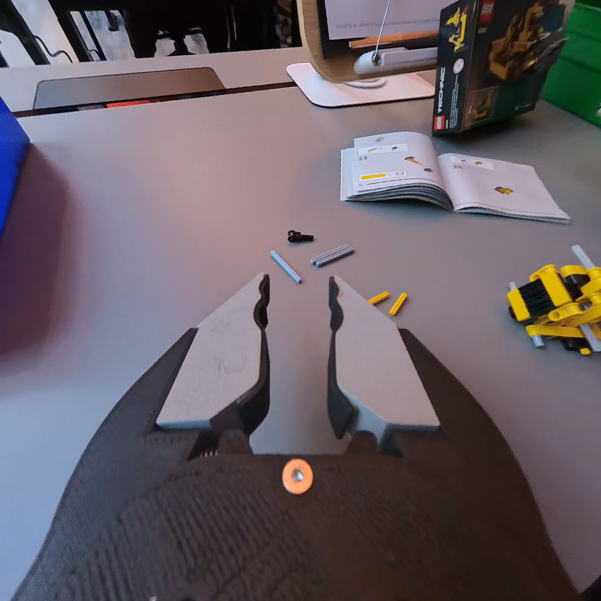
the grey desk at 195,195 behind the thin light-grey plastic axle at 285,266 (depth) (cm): 4.9
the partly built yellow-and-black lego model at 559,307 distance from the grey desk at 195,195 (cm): 31.7
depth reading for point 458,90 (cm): 29.7
